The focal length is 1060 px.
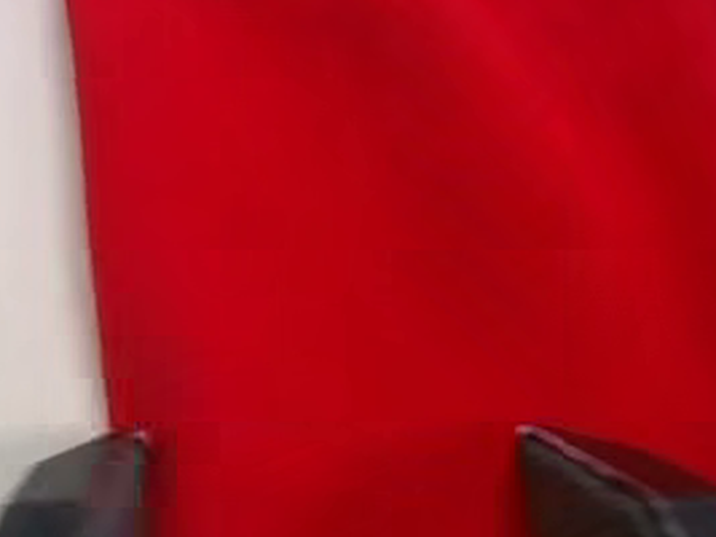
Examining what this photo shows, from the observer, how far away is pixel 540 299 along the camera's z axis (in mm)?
109

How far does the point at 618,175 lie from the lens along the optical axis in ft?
0.38

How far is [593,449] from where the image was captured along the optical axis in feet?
0.30

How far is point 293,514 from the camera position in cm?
9.4

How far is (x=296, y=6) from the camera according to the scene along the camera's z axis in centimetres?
12.1

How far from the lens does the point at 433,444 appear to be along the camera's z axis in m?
0.10

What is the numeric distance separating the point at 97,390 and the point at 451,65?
52mm

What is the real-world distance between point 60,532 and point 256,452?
29 mm

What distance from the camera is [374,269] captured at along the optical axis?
0.11 meters

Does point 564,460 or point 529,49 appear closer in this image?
point 564,460

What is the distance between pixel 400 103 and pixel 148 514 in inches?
2.06

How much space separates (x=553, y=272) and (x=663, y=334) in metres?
0.01

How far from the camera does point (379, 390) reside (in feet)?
0.33

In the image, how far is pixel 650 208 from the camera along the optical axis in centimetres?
11.6

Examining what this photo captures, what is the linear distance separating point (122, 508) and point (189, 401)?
0.081ft

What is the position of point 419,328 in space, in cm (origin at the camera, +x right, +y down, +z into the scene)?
(0.6, 0.6, 10.6)

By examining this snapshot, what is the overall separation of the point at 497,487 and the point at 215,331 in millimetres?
30

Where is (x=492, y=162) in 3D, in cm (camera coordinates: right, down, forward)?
(1.4, -1.1, 11.4)

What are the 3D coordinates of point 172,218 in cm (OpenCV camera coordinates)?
(-1.9, -0.5, 10.8)
